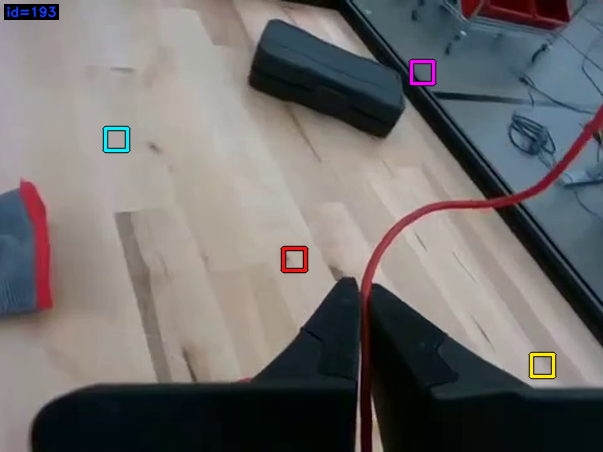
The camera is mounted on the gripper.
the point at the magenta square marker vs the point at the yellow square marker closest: The point at the yellow square marker
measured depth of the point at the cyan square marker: 12.0 inches
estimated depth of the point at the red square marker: 11.6 inches
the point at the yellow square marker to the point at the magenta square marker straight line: 93.3 inches
